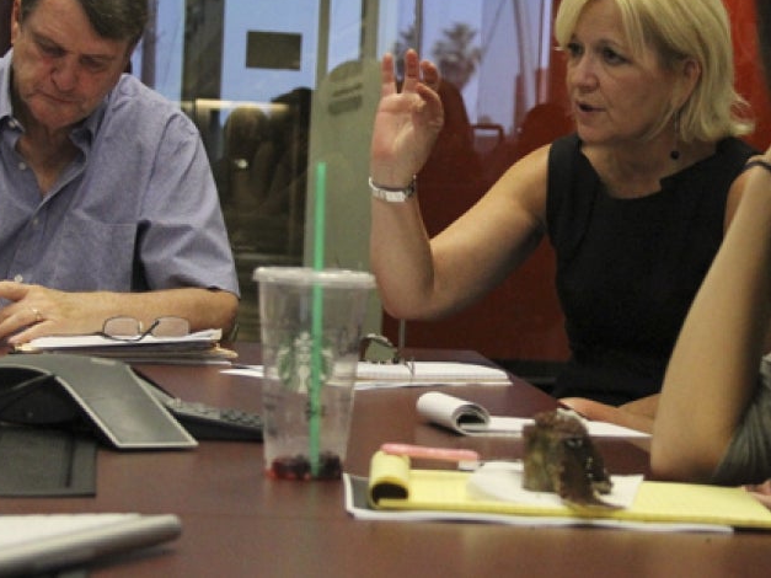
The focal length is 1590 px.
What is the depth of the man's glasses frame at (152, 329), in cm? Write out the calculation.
Opposite edges: (100, 329), (190, 329)
Physical span ≈ 13.7 cm
Apparent span = 190 − 100 = 90 px
Distance from the camera = focal length × physical span ÷ apparent span = 1590 × 13.7 ÷ 90 = 242.0 cm
